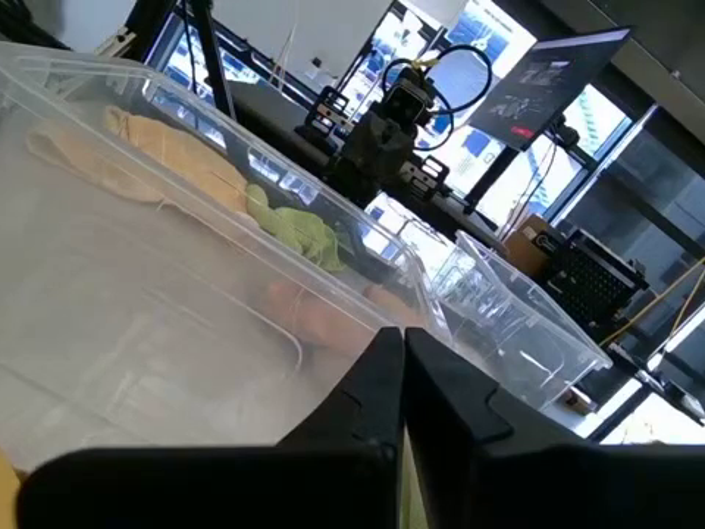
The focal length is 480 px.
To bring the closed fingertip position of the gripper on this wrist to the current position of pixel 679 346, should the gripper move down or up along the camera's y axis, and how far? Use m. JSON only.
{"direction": "down", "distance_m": 0.703}

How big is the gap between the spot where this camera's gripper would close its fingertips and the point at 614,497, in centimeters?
7.4

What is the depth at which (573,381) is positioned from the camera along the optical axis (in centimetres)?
57.9

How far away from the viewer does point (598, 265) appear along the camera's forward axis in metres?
2.293

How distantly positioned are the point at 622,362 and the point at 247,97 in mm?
2423

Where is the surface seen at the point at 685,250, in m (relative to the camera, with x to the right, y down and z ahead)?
(2.775, -0.115, 3.904)

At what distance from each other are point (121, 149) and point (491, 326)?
47.8cm

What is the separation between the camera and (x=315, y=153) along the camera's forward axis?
1041 millimetres

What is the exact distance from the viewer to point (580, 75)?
1.020 meters

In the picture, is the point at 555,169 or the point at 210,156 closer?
the point at 210,156

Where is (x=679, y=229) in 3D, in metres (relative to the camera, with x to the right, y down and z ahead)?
(2.692, -0.283, 3.858)

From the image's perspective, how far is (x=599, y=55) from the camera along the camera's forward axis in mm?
997

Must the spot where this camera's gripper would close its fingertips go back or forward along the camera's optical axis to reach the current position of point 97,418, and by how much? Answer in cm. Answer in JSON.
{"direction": "forward", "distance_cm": 15.4}

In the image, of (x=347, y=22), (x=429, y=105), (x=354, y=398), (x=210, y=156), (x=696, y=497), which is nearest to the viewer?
(x=696, y=497)

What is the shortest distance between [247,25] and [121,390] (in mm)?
3283

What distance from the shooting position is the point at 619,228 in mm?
3886

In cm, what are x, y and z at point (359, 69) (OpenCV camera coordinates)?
(4.5, -130.7, 320.7)

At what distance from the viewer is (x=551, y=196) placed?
390.2cm

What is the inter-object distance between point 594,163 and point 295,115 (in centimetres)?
326.6

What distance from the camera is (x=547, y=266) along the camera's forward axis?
239.2cm

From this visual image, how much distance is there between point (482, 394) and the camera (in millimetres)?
72

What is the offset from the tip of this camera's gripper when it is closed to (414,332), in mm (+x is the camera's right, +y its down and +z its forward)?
(1, -4, -7)

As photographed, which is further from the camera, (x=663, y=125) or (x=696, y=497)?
(x=663, y=125)

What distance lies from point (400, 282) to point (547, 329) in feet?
0.916

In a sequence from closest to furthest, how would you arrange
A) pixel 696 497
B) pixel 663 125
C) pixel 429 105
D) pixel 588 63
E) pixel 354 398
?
pixel 696 497 → pixel 354 398 → pixel 429 105 → pixel 588 63 → pixel 663 125

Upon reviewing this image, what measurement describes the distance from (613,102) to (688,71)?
504 mm
